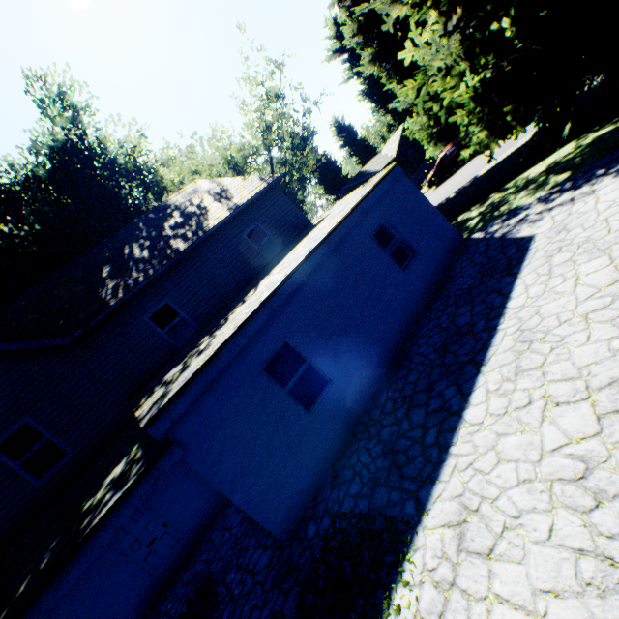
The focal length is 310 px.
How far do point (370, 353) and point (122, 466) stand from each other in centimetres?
586

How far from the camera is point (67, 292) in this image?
12.1m

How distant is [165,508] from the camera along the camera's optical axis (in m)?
9.31

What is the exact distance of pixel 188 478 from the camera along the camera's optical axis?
9.75 m

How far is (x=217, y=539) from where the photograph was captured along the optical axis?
8367 mm

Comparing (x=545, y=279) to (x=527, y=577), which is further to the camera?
(x=545, y=279)

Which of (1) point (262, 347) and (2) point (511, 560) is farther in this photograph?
(1) point (262, 347)

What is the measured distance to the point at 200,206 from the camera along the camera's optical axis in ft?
47.9

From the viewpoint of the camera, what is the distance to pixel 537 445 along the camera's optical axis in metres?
3.55

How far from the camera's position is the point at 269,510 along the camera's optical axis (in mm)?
5895

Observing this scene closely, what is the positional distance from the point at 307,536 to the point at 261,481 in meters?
1.23

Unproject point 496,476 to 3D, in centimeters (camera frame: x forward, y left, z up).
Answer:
(365, -221, -197)

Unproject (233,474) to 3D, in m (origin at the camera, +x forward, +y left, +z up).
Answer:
(5.82, 1.43, -3.10)

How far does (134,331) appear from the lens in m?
10.3

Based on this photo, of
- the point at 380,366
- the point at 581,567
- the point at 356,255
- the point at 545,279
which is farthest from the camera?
the point at 356,255

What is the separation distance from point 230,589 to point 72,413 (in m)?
6.61

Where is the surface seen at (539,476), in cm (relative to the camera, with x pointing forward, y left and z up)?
(329, -245, -178)

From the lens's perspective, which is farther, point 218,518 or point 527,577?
point 218,518

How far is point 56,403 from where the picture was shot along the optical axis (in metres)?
8.98

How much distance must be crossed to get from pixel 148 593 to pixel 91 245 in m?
16.4

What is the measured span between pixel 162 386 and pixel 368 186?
8.44m

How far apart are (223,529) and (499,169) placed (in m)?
15.0

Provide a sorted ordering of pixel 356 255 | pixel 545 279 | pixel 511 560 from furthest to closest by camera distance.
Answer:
1. pixel 356 255
2. pixel 545 279
3. pixel 511 560
